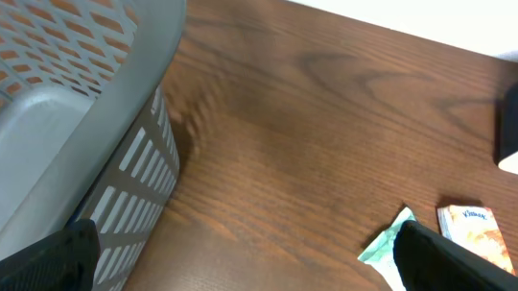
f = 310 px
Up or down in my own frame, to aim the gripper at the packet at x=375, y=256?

down

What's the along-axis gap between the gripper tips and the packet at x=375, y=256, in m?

0.182

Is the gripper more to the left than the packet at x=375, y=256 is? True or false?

true

